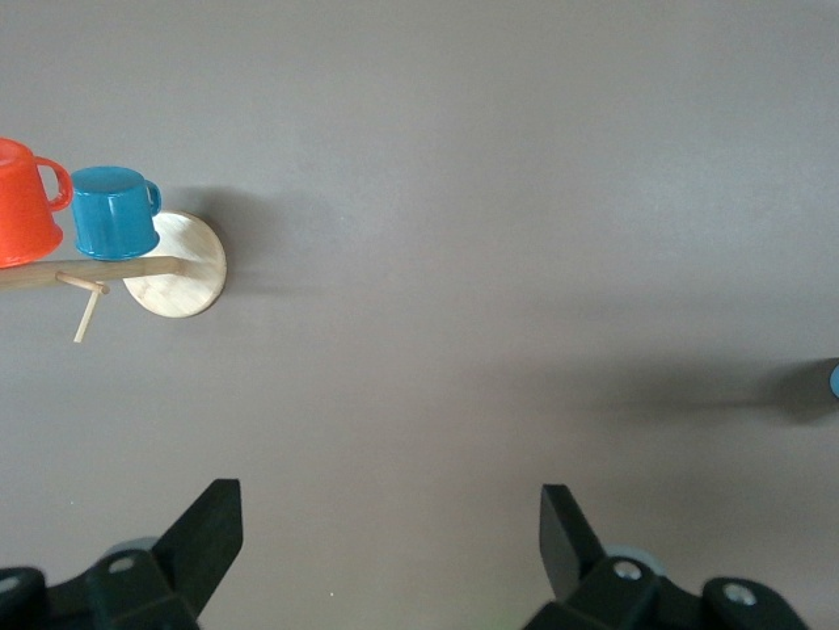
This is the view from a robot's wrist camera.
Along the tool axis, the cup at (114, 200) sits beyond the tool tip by 0.301 m.
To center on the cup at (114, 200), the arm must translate left.
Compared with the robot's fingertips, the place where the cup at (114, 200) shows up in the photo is higher.
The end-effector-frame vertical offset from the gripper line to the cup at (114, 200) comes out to 0.144 m up.
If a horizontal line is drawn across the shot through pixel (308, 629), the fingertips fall above it.
